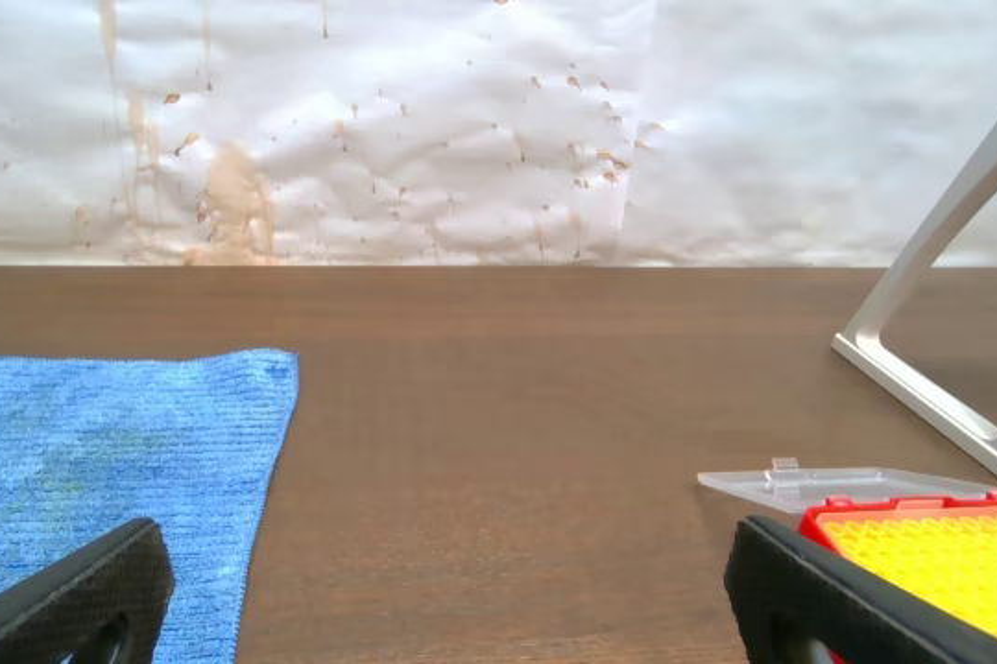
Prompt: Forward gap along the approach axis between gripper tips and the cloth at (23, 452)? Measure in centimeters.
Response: approximately 19.7 cm

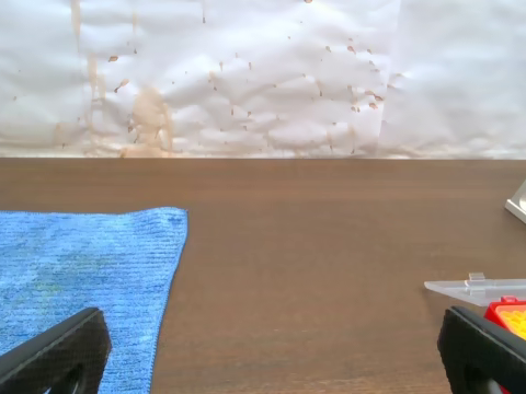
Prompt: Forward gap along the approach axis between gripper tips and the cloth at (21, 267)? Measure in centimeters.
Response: approximately 20.0 cm

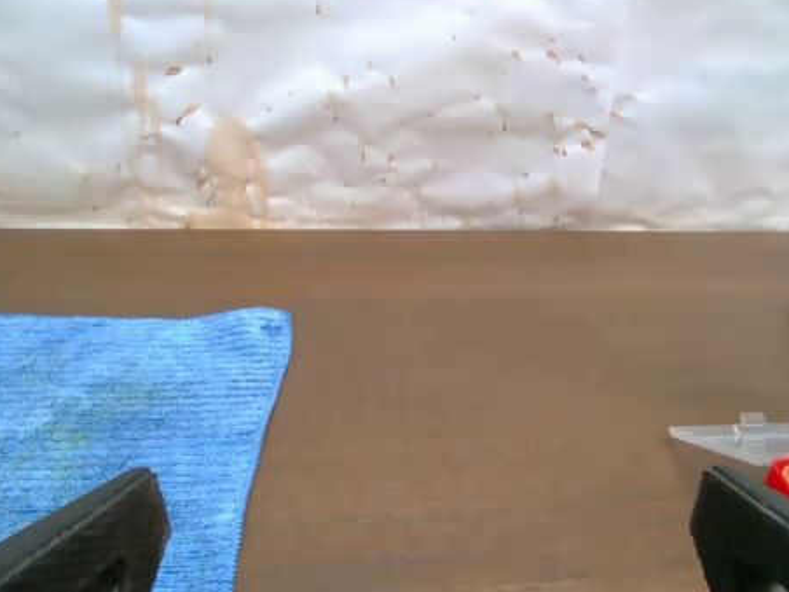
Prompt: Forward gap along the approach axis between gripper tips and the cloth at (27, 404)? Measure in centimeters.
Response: approximately 20.0 cm

